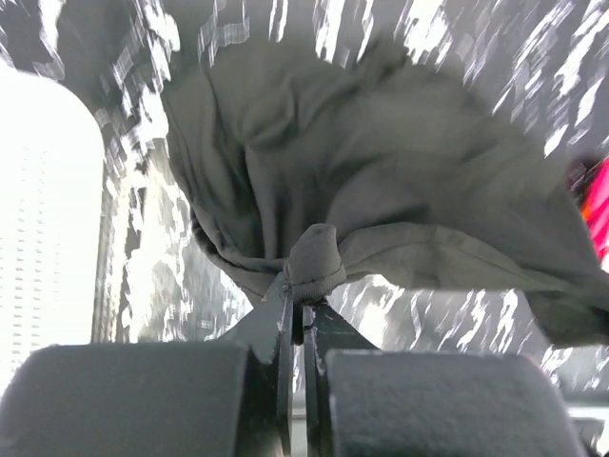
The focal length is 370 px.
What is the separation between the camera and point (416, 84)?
407 millimetres

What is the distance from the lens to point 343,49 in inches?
15.14

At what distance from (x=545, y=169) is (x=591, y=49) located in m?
0.160

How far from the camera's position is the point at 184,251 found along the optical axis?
38.6cm

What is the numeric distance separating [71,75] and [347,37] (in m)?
0.266

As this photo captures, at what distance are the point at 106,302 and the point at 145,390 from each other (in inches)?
15.71

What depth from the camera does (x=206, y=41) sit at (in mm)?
350

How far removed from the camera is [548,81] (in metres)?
0.455

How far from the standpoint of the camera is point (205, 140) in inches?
14.22

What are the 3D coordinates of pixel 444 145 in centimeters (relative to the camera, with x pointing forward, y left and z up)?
(42.0, -15.8, 9.9)

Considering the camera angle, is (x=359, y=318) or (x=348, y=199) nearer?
(x=359, y=318)

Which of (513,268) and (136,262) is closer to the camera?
(136,262)

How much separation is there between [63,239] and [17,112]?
0.130 metres

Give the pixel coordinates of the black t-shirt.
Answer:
(314,262)

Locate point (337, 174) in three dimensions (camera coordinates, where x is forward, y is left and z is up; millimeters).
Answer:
(399, -34, 61)

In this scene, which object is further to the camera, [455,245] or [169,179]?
[455,245]

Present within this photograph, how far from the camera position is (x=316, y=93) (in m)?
0.384

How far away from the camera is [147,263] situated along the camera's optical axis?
37.9 cm
